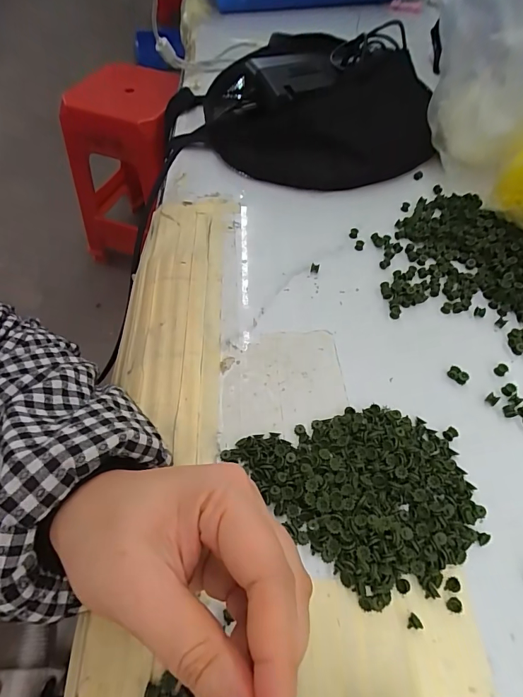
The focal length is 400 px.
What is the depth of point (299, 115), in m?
0.374
